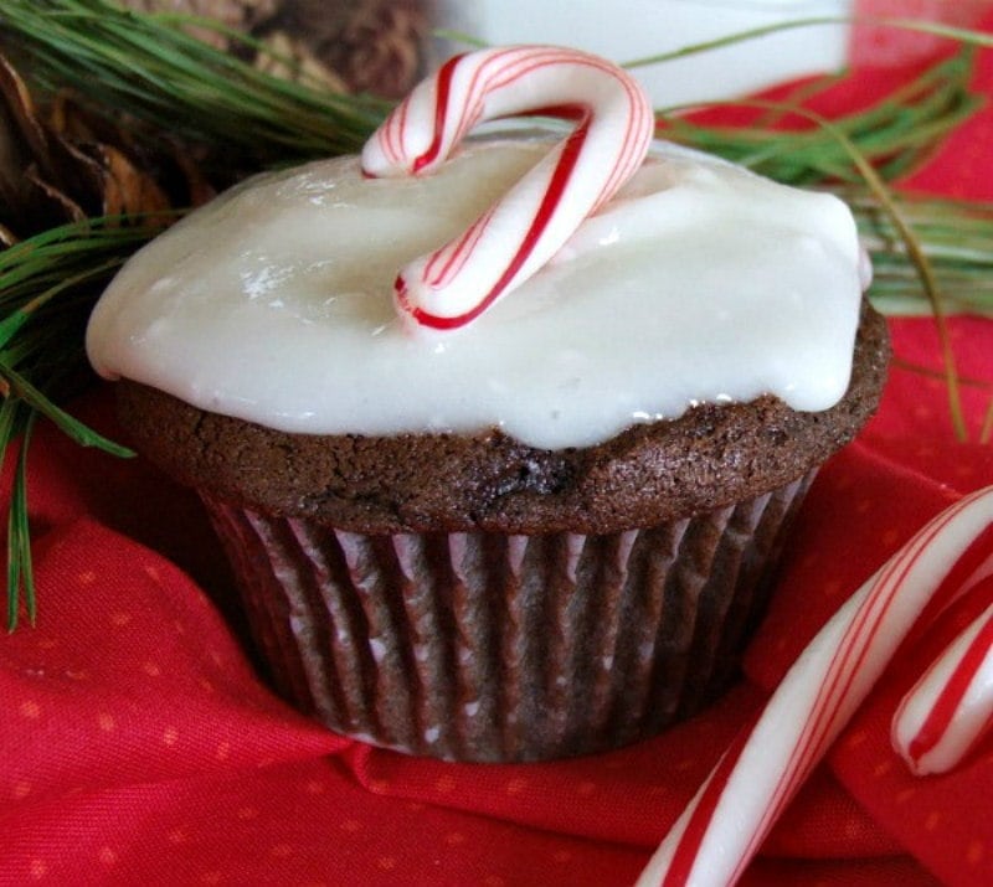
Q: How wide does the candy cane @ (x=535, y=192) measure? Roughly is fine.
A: 21 mm.
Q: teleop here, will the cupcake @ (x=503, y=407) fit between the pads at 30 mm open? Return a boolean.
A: False
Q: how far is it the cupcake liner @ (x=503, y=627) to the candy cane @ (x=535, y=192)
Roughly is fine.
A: 46 mm.
